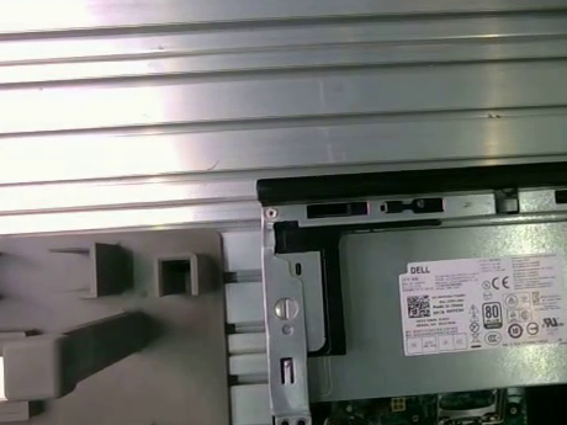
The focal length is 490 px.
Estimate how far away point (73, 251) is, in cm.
35.0
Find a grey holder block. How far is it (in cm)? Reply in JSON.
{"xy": [44, 365], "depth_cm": 23.2}
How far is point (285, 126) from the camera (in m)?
0.388
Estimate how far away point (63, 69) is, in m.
0.386
